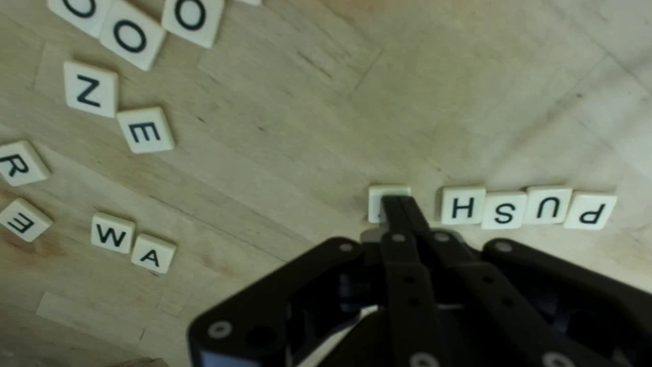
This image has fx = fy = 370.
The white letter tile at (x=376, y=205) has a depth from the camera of 0.172 m.
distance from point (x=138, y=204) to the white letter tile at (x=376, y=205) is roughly 0.112 m
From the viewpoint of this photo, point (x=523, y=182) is 0.165 m away.
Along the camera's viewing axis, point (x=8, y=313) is 0.221 m out.
